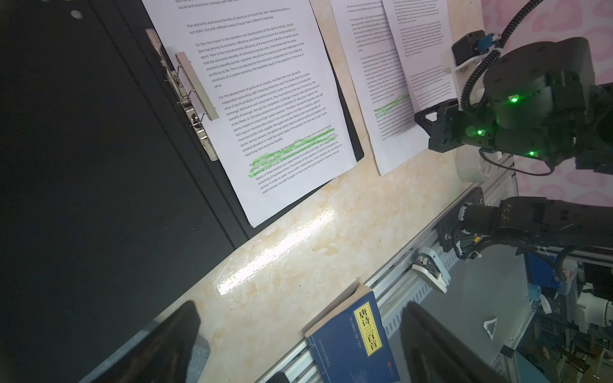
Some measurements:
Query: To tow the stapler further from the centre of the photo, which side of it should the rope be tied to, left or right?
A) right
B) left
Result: A)
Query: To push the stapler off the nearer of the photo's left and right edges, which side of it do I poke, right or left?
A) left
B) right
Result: A)
